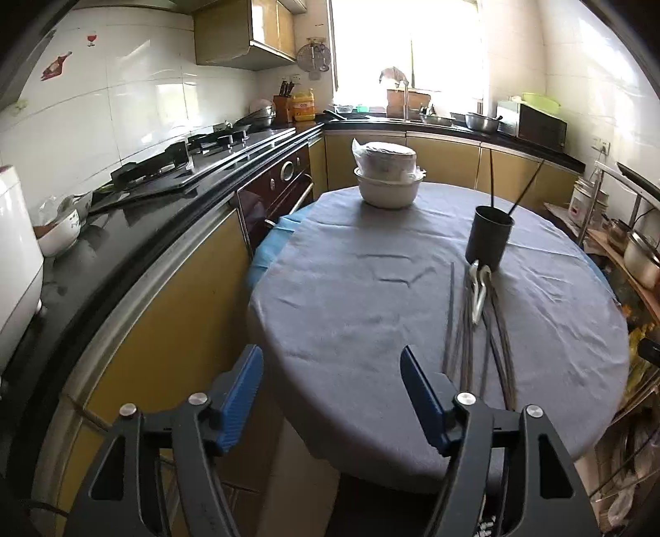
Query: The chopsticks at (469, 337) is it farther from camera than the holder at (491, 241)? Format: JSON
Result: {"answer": false}
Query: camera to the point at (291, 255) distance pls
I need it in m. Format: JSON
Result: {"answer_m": 0.472}
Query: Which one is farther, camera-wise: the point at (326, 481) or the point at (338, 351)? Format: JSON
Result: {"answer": "point at (326, 481)"}
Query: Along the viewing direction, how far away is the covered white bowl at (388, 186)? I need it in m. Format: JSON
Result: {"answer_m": 0.558}
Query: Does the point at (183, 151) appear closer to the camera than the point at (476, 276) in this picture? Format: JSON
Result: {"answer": false}
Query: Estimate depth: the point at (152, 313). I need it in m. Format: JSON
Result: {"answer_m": 0.256}
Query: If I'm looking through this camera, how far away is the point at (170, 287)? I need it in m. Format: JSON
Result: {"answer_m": 0.289}
